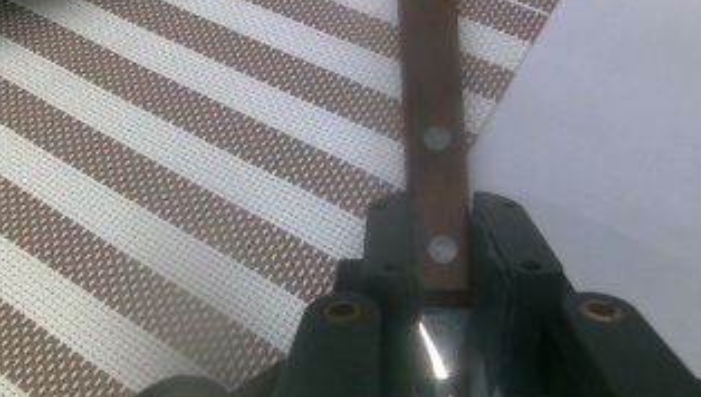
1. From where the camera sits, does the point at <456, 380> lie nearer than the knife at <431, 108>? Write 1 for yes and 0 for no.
1
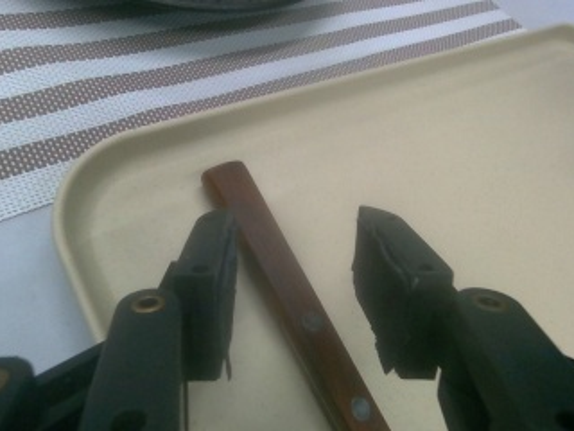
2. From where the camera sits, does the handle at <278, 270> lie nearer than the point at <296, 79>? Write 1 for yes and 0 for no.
1
